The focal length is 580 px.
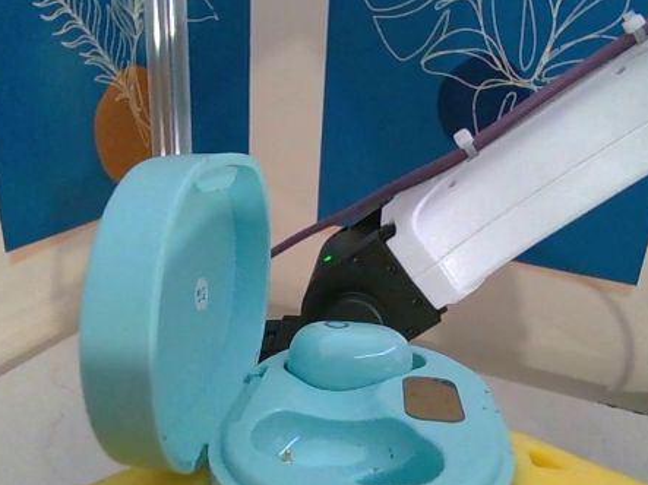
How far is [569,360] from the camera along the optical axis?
71.7 cm

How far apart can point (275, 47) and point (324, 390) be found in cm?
74.1

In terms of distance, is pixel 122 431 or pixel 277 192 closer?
pixel 122 431

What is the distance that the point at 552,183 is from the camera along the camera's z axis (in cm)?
27.3

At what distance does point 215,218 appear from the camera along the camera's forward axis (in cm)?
8.9

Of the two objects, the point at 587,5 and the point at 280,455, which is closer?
the point at 280,455

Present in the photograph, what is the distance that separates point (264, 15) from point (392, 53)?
184 millimetres

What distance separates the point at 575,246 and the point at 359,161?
293mm

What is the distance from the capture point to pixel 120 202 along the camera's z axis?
63mm

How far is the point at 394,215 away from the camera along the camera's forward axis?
0.984 feet

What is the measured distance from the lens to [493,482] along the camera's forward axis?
0.214 ft

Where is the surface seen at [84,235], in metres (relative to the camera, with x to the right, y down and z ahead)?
(-0.311, -0.008, 0.763)

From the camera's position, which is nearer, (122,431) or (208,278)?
(122,431)

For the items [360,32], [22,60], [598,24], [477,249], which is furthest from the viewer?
[360,32]

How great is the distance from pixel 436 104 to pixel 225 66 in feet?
0.991

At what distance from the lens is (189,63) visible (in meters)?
0.829

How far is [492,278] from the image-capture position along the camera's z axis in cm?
73.1

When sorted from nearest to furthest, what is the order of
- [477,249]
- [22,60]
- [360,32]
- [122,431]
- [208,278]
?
[122,431] → [208,278] → [477,249] → [22,60] → [360,32]

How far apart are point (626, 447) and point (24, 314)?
2.275ft

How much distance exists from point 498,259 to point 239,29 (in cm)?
60.8

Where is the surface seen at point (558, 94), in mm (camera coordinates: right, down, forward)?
(116, -74, 279)

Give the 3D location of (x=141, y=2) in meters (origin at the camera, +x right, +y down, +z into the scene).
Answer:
(-0.243, -0.321, 0.783)

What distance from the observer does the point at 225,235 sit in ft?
0.309
